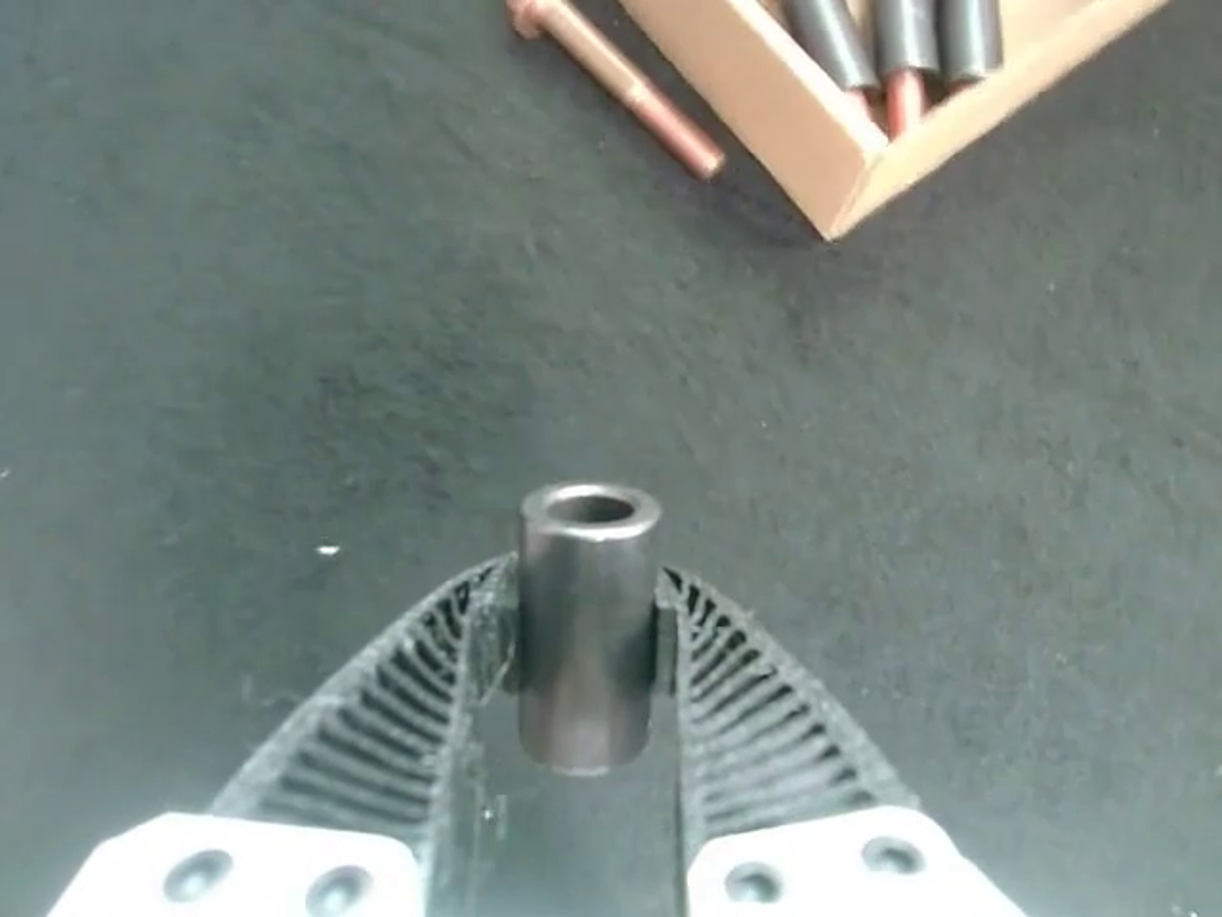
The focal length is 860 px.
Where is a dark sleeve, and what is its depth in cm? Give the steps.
Pixel: (587, 660)
Edge pixels: (575, 775), (592, 483)
Size in the image = √((592 - 575)² + (775 - 483)²) = 292 px
Physical size ≈ 4.2 cm
Distance from the camera = focal length × physical size / size in the image = 860 × 4.2 / 292 = 12.4 cm
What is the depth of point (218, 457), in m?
0.221
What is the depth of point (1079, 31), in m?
0.243
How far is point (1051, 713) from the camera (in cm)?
20.7
